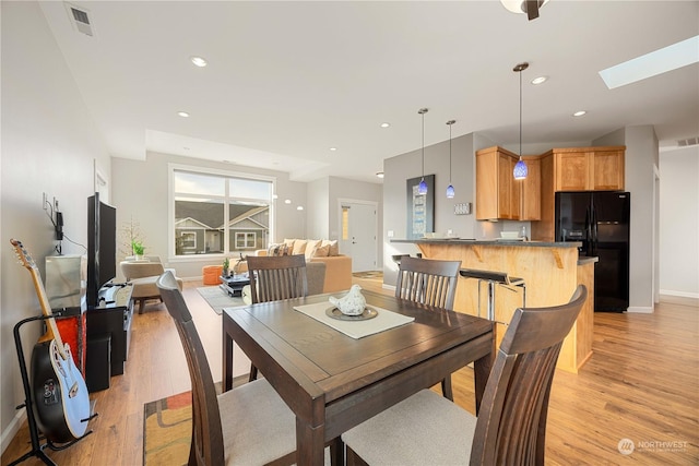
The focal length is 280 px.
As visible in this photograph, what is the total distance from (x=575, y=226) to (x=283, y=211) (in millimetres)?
6510

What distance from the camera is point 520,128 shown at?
4.05 metres

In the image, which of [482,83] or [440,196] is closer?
[482,83]

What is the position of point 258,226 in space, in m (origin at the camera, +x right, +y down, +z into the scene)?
(-2.53, -0.18, 7.67)

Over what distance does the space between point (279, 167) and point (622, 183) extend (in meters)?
6.86

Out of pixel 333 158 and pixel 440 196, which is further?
pixel 333 158

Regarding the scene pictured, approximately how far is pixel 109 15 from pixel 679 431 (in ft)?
14.8

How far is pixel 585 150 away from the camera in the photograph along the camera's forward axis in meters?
4.22

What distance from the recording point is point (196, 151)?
5980 millimetres

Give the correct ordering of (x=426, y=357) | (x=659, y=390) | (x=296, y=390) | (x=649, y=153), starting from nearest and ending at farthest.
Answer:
(x=296, y=390), (x=426, y=357), (x=659, y=390), (x=649, y=153)

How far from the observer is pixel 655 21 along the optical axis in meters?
2.01

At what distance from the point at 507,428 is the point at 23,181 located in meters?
2.72

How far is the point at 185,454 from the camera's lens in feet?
4.74

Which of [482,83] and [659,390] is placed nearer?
[659,390]

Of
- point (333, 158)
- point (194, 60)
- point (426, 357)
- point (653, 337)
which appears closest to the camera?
point (426, 357)

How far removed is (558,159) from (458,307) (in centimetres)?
310

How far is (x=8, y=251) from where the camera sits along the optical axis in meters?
1.54

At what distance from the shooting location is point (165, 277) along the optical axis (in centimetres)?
100

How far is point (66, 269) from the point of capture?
183 centimetres

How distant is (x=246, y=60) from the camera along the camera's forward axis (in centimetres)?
248

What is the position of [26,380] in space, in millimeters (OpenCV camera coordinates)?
(-1565, 715, 1342)

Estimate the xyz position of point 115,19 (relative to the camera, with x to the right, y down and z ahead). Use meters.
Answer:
(-1.69, -1.54, 2.00)

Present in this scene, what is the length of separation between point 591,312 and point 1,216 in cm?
432
